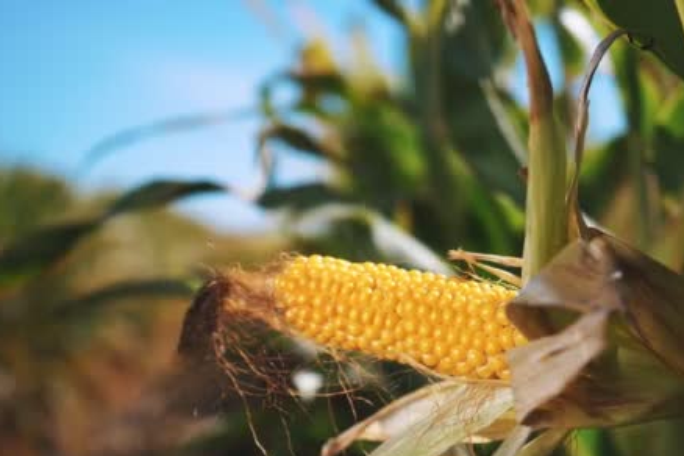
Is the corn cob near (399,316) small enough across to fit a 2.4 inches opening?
yes
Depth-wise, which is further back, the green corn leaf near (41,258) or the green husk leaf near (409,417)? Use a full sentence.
Of the green corn leaf near (41,258) and the green husk leaf near (409,417), the more remote from the camera is the green corn leaf.
